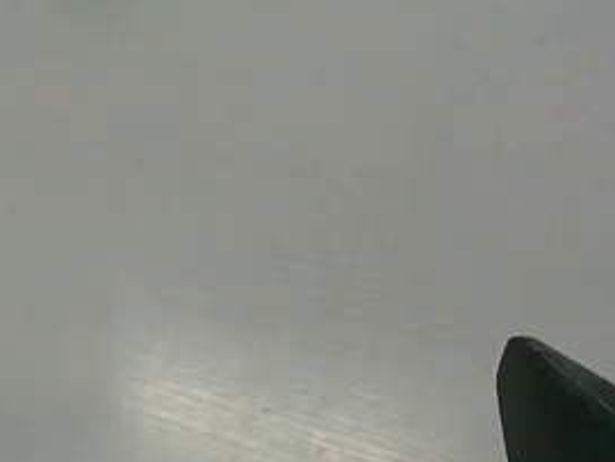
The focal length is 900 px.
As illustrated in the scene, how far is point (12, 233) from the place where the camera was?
1.609ft

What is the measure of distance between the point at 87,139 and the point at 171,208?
0.073 m

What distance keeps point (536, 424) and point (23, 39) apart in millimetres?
484

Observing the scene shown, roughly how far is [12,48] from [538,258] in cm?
33.9

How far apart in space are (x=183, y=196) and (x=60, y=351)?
10.2 centimetres

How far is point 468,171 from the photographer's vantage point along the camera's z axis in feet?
1.416

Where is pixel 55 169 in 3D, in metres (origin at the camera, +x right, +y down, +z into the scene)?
(-0.142, -0.035, 0.499)

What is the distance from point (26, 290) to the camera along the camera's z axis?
47.4 cm

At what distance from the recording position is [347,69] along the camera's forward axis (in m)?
0.472

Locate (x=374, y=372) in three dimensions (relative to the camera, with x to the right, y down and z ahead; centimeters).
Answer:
(3.0, 6.4, 40.7)

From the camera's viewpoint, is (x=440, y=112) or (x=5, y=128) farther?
(x=5, y=128)

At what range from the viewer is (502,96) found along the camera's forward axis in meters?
0.442

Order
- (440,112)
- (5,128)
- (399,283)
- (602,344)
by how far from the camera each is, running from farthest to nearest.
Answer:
(5,128)
(440,112)
(399,283)
(602,344)

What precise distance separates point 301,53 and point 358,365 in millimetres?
175

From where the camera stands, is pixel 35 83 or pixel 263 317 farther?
pixel 35 83

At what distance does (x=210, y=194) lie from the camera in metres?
0.465

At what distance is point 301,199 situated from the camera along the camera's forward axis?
0.450 m

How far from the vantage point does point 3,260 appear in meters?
0.485

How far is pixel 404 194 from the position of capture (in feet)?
1.432

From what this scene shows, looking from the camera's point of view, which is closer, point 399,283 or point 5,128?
point 399,283

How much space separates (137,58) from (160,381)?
0.191 metres

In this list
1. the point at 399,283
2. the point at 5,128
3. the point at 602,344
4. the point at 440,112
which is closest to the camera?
the point at 602,344

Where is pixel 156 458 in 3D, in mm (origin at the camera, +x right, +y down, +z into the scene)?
(-72, 108, 420)
